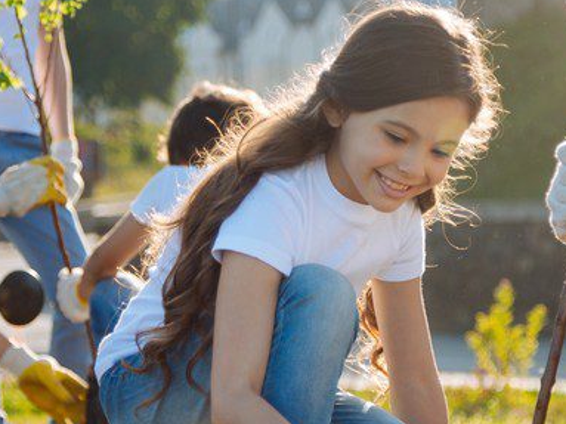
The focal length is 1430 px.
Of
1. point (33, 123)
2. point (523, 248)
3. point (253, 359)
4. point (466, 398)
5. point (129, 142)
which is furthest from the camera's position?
point (129, 142)

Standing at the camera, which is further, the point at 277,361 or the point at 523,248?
the point at 523,248

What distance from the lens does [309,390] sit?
8.41 ft

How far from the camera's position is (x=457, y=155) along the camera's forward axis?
9.79ft

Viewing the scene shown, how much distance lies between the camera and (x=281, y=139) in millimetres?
2778

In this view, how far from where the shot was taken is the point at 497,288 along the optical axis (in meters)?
13.6

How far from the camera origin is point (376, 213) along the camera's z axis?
281 cm

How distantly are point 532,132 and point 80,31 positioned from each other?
119ft

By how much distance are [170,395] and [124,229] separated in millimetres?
1501

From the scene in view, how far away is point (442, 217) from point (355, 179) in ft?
1.28

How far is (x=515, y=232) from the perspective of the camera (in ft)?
44.0

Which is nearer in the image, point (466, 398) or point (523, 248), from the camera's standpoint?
point (466, 398)

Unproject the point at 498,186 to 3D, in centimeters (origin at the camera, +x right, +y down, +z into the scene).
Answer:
(251, -29, 1659)

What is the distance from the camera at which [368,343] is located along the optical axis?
122 inches

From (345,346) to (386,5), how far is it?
30.1 inches

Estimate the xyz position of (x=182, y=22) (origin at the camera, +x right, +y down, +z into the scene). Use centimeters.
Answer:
(-368, -694, 5337)

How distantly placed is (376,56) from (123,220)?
5.68ft

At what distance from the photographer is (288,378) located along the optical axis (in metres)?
2.56

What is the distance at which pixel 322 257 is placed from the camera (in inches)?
108

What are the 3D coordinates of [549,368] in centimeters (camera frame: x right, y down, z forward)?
(48, 28, 255)

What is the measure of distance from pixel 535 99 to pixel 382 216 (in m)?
15.5

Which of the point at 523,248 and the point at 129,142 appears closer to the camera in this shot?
the point at 523,248

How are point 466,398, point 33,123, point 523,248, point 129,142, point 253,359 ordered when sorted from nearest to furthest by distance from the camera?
1. point 253,359
2. point 33,123
3. point 466,398
4. point 523,248
5. point 129,142
